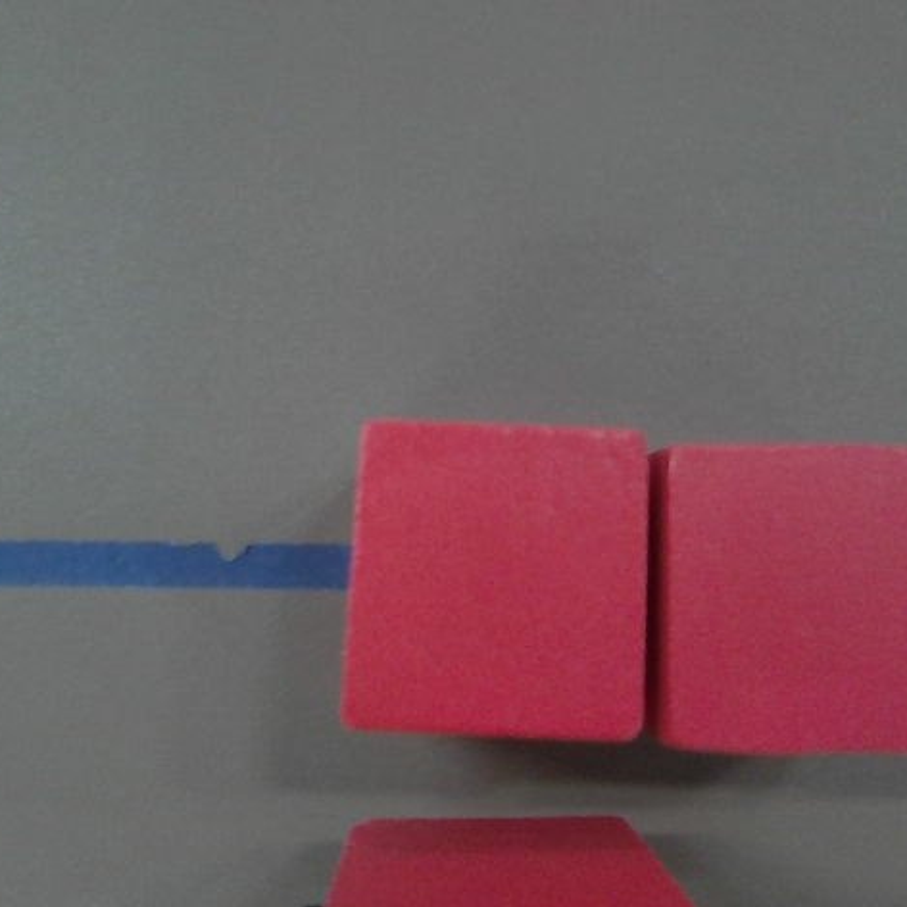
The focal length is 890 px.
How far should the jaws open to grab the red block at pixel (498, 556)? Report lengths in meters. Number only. 0.048
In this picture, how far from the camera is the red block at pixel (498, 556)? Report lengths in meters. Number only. 0.148
